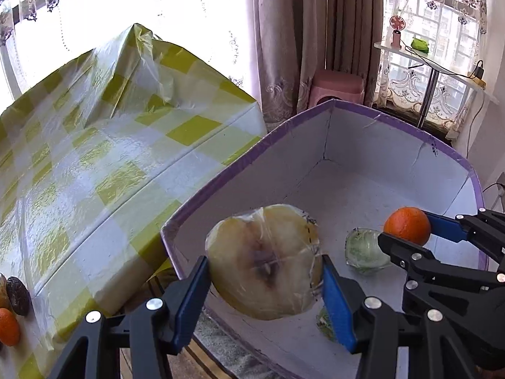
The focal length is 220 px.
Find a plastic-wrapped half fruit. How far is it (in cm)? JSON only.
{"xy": [264, 257], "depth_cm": 10.1}
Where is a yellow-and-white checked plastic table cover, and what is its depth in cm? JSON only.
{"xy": [83, 168], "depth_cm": 23.5}
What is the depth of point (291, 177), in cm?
31.5
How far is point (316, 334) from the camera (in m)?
0.202
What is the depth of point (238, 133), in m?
0.246
